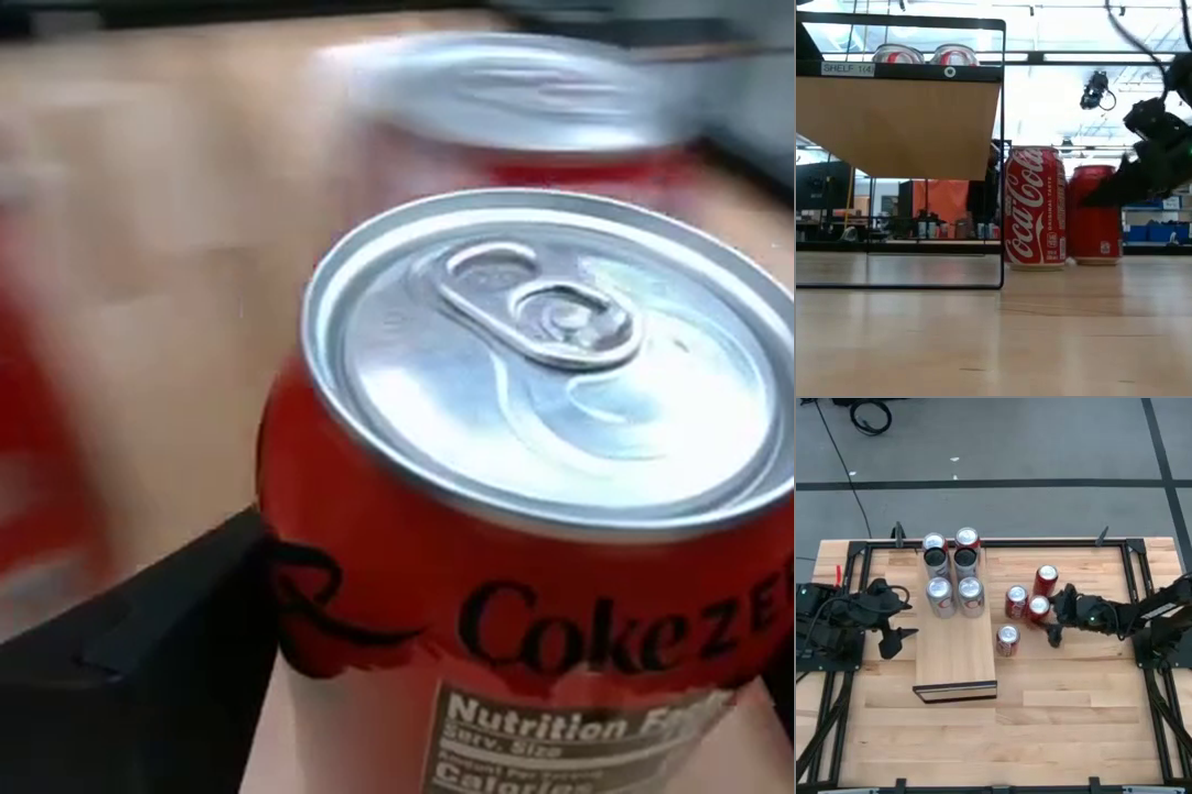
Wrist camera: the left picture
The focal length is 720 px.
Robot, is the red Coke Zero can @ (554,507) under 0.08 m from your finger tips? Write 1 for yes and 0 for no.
1
